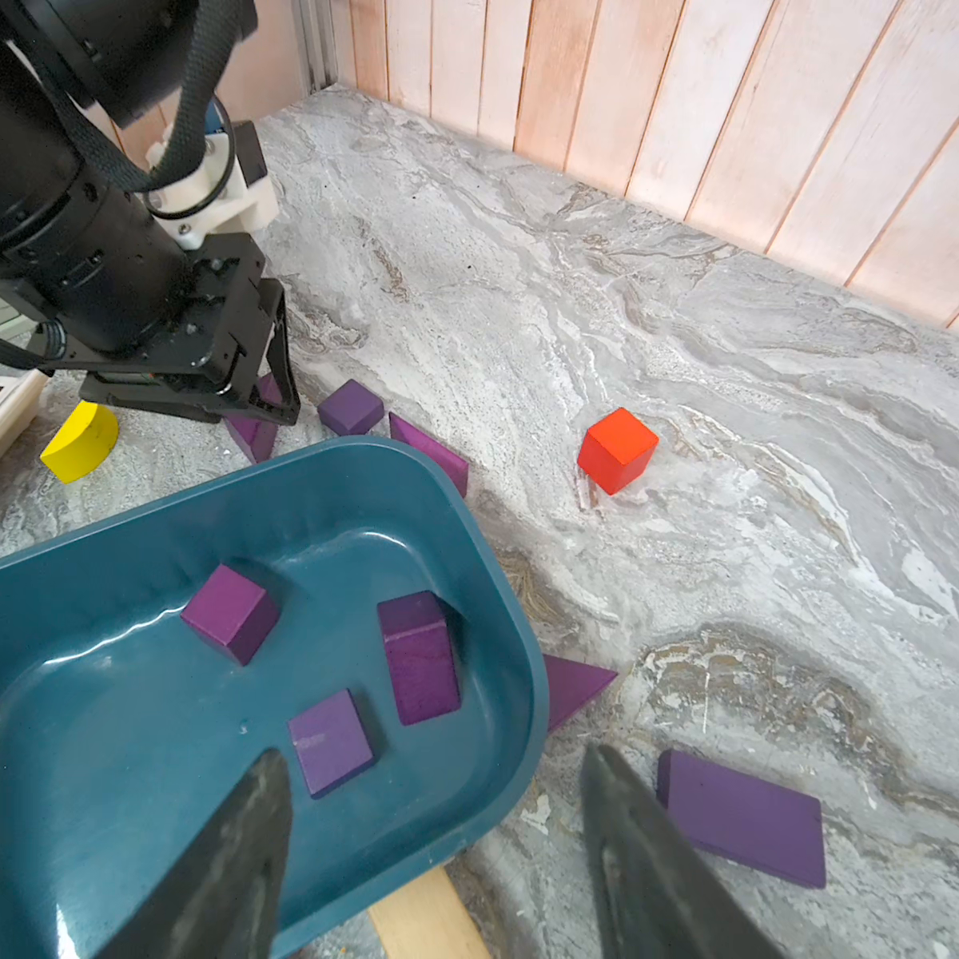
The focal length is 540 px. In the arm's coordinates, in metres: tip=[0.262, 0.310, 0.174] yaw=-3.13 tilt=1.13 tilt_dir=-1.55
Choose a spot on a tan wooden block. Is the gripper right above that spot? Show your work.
Tan wooden block: pixel (429, 912)
Where the gripper would land: (448, 844)
Offset right in the picture ~ -0.006 m
Offset up in the picture ~ -0.016 m
Picture right, in the arm's axes = (cos(yaw), sin(yaw)) = (cos(-3.13), sin(-3.13)) = (-1.000, -0.012)
Picture up, in the arm's axes = (-sin(yaw), cos(yaw)) = (0.012, -1.000)
Move = offset right * picture right + offset up * picture up = -0.006 * (-1.000, -0.012) + (-0.016) * (0.012, -1.000) = (0.006, 0.016) m
Target = tip + move = (0.262, 0.310) + (0.006, 0.016) = (0.268, 0.326) m
Distance to move = sqrt(0.006**2 + 0.016**2) = 0.017 m
Lined up (within 0.02 m)? 0.017 < 0.02, so yes
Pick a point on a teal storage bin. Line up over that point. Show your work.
Teal storage bin: pixel (80, 746)
Where the gripper would land: (448, 844)
Offset right in the picture ~ -0.171 m
Offset up in the picture ~ 0.040 m
Picture right, in the arm's axes = (cos(yaw), sin(yaw)) = (cos(-3.13), sin(-3.13)) = (-1.000, -0.012)
Picture up, in the arm's axes = (-sin(yaw), cos(yaw)) = (0.012, -1.000)
Move = offset right * picture right + offset up * picture up = -0.171 * (-1.000, -0.012) + 0.040 * (0.012, -1.000) = (0.171, -0.038) m
Target = tip + move = (0.262, 0.310) + (0.171, -0.038) = (0.433, 0.272) m
Distance to move = sqrt(0.171**2 + (-0.038)**2) = 0.175 m
Lined up before moving (within 0.02 m)? 0.175 >= 0.02, so no
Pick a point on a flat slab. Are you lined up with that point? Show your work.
Flat slab: pixel (739, 819)
Where the gripper would land: (448, 844)
Offset right in the picture ~ 0.119 m
Offset up in the picture ~ 0.014 m
Picture right, in the arm's axes = (cos(yaw), sin(yaw)) = (cos(-3.13), sin(-3.13)) = (-1.000, -0.012)
Picture up, in the arm's axes = (-sin(yaw), cos(yaw)) = (0.012, -1.000)
Move = offset right * picture right + offset up * picture up = 0.119 * (-1.000, -0.012) + 0.014 * (0.012, -1.000) = (-0.119, -0.015) m
Target = tip + move = (0.262, 0.310) + (-0.119, -0.015) = (0.143, 0.295) m
Distance to move = sqrt((-0.119)**2 + (-0.015)**2) = 0.120 m
Lined up (within 0.02 m)? 0.120 >= 0.02, so no
